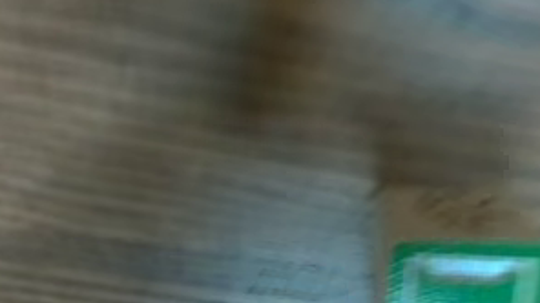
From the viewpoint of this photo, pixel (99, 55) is 130 millimeters away.
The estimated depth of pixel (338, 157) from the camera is 131 millimeters.
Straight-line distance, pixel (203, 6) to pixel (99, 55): 25 millimeters.
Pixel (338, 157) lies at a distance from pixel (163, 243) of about 46 millimeters.
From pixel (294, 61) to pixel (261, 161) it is 23 millimeters.
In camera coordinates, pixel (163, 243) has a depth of 139 millimeters.
